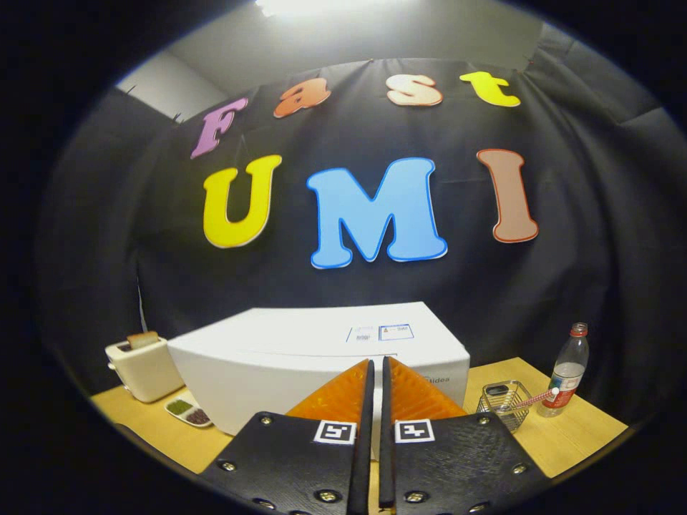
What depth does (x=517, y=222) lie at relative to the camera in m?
0.461

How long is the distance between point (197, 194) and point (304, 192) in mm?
423

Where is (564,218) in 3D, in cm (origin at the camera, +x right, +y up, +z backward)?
(60.1, 13.8, -42.2)

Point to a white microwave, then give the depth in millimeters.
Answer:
(316,365), 196 millimeters

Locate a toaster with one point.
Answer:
(141, 366)

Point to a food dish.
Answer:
[189, 411]

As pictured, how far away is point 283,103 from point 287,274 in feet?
2.329

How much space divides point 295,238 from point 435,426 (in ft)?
1.846

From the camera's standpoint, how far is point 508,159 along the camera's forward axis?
0.469 metres

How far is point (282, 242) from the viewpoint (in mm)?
593

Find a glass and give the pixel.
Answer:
(504, 402)

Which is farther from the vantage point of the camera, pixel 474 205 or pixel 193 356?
pixel 474 205

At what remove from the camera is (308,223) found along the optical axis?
580 millimetres

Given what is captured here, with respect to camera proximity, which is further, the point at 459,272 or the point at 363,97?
the point at 363,97

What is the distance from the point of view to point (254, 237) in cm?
61.1

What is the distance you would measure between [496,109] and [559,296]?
27.56 inches

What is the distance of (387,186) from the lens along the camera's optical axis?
1.753 ft

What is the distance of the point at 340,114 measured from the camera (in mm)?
597

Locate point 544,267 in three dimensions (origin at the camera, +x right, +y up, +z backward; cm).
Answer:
(51.3, -2.3, -43.9)

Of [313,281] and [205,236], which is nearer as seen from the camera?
[313,281]

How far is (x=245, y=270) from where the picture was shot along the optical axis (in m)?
0.613

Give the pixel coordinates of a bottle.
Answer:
(565,372)
